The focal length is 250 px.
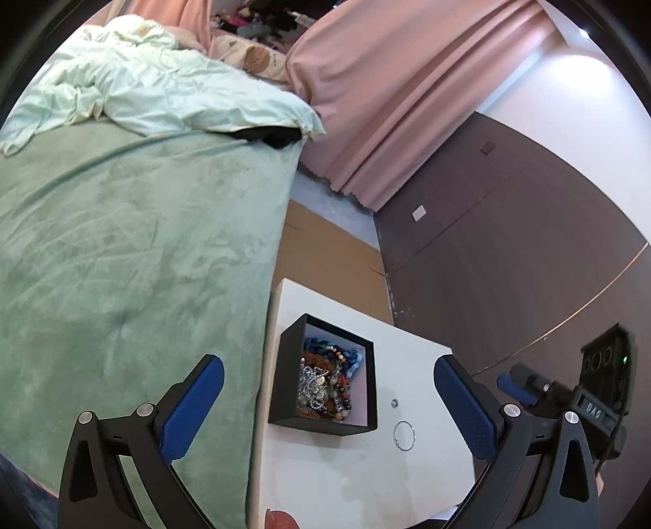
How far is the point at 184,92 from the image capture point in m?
0.419

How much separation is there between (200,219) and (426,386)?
1.581 feet

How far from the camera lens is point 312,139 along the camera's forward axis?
1400 mm

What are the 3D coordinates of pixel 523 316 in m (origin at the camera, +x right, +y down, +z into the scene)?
(0.686, 0.117, 0.676)

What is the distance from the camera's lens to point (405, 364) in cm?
42.0

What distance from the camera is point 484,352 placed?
764mm

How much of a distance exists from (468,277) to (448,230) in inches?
12.53

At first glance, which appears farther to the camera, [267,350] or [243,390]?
[267,350]

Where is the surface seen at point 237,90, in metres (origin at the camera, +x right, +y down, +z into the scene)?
(-0.290, -0.615, 0.589)

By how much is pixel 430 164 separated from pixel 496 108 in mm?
689

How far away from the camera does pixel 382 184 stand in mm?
1610

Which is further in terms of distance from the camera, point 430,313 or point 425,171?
point 425,171

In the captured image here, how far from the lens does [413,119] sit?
4.064 ft

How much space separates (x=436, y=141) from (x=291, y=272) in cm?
130.6

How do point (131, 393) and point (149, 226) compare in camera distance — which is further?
point (149, 226)

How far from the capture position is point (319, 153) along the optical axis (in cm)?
148.9

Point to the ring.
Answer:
(404,436)

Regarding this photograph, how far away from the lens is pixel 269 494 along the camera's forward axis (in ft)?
0.579
